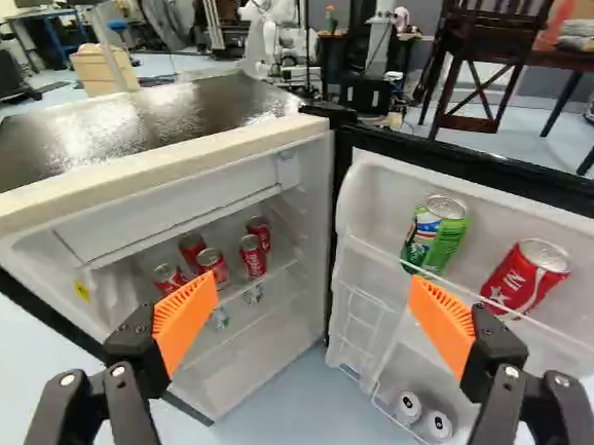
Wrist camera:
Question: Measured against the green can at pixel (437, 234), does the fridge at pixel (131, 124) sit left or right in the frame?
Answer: left

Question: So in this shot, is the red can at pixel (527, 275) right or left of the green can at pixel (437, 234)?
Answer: right

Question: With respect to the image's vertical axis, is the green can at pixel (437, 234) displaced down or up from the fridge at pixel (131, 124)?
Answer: down

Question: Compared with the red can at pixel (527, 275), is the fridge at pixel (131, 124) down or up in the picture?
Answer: up

